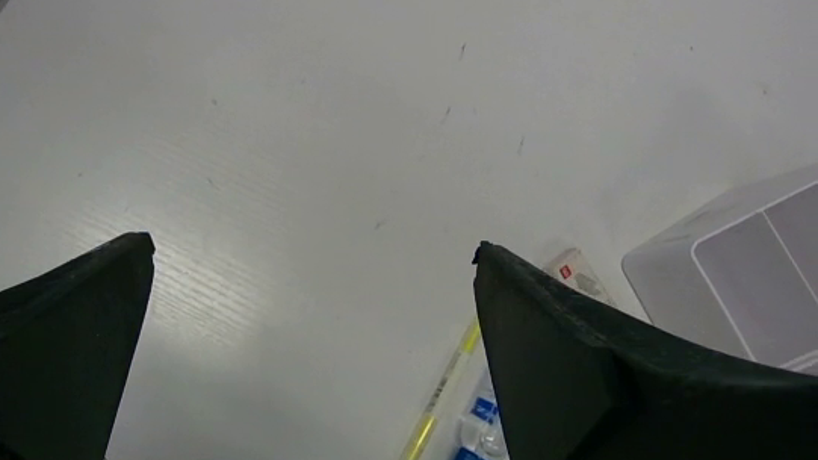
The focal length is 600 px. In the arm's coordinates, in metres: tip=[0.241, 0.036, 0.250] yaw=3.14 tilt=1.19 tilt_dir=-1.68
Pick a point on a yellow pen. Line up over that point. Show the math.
Yellow pen: at (422, 430)
Going straight down, the gripper lands at: (228, 318)
Gap right in the picture ≈ 0.127 m
Gap up in the picture ≈ -0.068 m
Picture right, in the arm's axes = (cos(yaw), sin(yaw)) = (cos(3.14), sin(3.14)) = (-1.000, 0.002)
Picture up, in the arm's axes = (-sin(yaw), cos(yaw)) = (-0.002, -1.000)
Move = gap right · picture right + gap up · picture up = 0.127 · (-1.000, 0.002) + (-0.068) · (-0.002, -1.000) = (-0.127, 0.068) m
Target = tip + move = (0.241, 0.036) + (-0.127, 0.068) = (0.114, 0.104) m
Distance to move = √((-0.127)² + 0.068²) = 0.144 m
Lined up already (within 0.02 m)? 0.144 ≥ 0.02, so no
